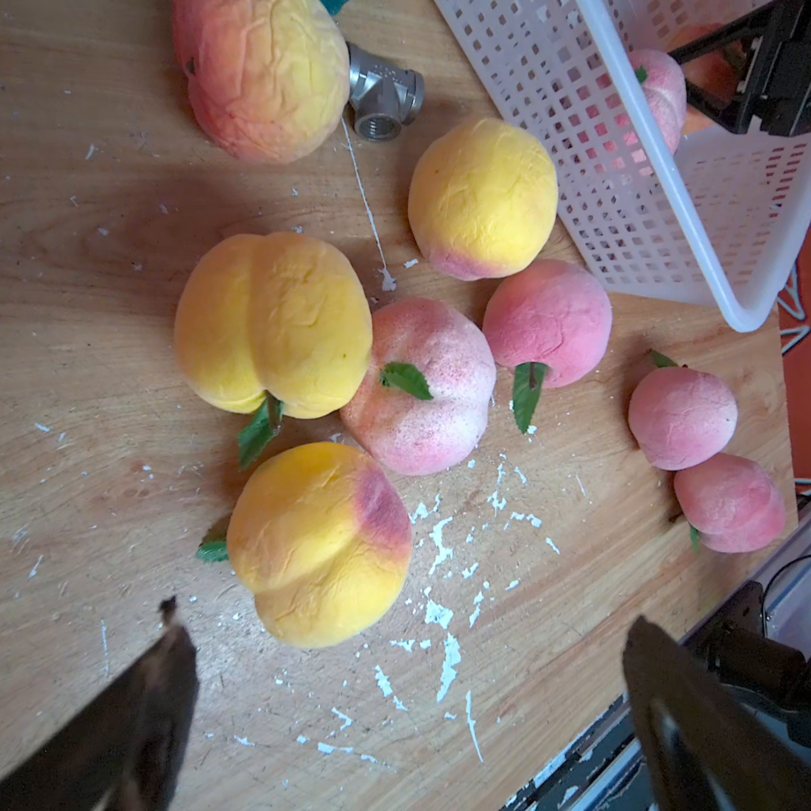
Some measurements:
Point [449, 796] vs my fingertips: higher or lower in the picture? lower
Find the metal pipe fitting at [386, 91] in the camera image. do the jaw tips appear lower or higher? lower
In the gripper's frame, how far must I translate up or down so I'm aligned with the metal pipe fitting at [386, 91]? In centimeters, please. 11 centimeters up
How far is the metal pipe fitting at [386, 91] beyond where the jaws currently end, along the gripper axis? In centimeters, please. roughly 22 centimeters
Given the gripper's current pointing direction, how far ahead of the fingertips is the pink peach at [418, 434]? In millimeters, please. roughly 108 millimeters
